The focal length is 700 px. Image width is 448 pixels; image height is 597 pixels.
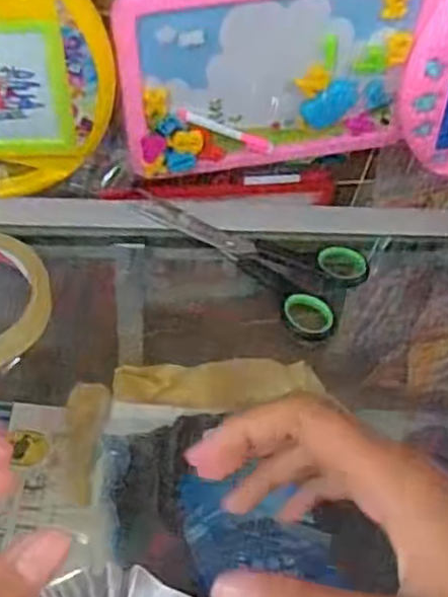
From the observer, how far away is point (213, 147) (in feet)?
2.451

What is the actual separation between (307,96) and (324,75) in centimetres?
2.6

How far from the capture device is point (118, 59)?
654 mm

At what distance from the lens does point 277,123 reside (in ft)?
2.445

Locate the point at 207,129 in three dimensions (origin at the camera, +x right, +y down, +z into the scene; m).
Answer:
(-0.018, -0.173, 0.731)

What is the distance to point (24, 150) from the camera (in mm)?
707

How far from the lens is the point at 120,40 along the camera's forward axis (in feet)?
2.101

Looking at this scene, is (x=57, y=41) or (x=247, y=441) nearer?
(x=247, y=441)

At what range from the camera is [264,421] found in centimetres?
23.6

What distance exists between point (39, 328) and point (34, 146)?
1.143 feet

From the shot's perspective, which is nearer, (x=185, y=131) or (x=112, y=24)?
(x=112, y=24)

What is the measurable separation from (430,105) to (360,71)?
8.2 cm

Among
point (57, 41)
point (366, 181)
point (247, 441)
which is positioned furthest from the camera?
point (366, 181)

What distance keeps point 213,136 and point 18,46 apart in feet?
0.702

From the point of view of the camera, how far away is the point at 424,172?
0.803 m

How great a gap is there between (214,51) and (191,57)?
22 millimetres

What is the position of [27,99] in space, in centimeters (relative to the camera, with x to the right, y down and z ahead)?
(-18.3, -18.5, 65.6)

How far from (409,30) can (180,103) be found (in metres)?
0.226

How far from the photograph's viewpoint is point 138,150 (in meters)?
0.726

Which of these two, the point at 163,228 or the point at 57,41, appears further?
the point at 57,41

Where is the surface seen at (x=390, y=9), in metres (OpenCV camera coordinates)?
(0.152, -0.263, 0.667)

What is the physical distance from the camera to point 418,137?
0.764 metres

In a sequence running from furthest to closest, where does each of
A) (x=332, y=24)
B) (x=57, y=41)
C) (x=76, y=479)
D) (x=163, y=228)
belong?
(x=332, y=24) > (x=57, y=41) > (x=76, y=479) > (x=163, y=228)
